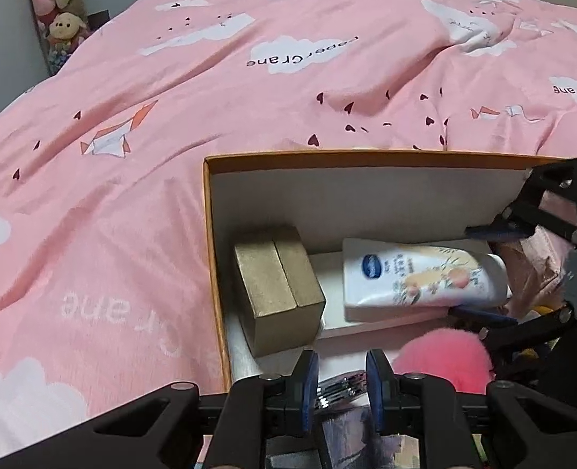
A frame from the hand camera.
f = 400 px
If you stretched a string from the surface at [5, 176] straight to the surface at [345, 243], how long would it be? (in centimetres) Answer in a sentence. The vector from the surface at [5, 176] to the surface at [345, 243] has a length of 45.0 centimetres.
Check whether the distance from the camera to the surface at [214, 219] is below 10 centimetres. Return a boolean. False
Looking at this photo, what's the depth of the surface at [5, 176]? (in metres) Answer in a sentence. The surface at [5, 176] lies at roughly 0.425 metres from the camera.
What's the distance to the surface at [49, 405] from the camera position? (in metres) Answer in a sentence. The z-distance from the camera to the surface at [49, 405] is 0.164 metres.
